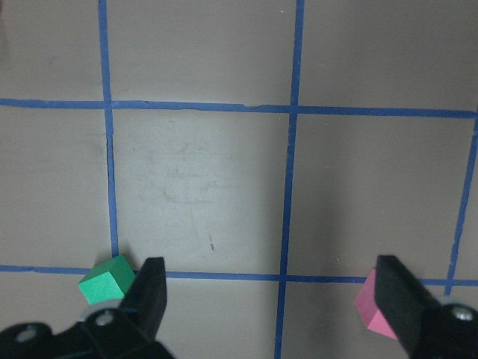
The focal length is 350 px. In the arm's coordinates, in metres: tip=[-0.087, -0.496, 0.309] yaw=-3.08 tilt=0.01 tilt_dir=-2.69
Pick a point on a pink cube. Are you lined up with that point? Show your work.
Pink cube: pixel (374, 319)
Going straight down, the gripper lands at: (257, 160)
Offset right in the image ≈ 0.149 m
Offset up in the image ≈ -0.204 m
Image right, in the arm's axes = (cos(yaw), sin(yaw)) = (cos(-3.08), sin(-3.08)) = (-0.998, -0.062)
Image up, in the arm's axes = (-sin(yaw), cos(yaw)) = (0.062, -0.998)
Move = offset right × image right + offset up × image up = 0.149 × (-0.998, -0.062) + (-0.204) × (0.062, -0.998) = (-0.161, 0.194) m
Target = tip + move = (-0.087, -0.496) + (-0.161, 0.194) = (-0.248, -0.302) m
Length of the move = √((-0.161)² + 0.194²) = 0.252 m
Lined up (within 0.02 m)? 0.252 ≥ 0.02, so no
